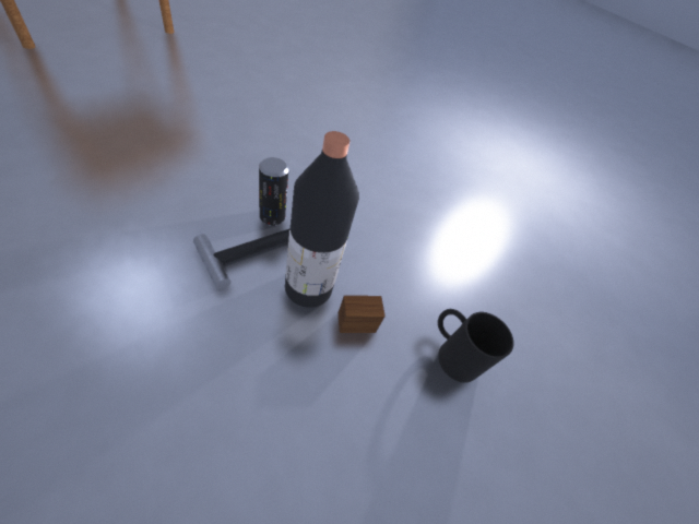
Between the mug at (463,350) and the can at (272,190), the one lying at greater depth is the can.
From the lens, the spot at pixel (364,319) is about 56.4 cm away.
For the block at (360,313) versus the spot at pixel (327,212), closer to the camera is the spot at pixel (327,212).
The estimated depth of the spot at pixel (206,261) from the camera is 60.4 cm.
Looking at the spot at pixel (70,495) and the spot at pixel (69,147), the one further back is the spot at pixel (69,147).
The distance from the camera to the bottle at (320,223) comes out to 44.8 cm.
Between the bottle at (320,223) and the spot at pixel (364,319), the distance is 19.4 cm.
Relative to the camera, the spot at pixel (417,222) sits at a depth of 80.8 cm.
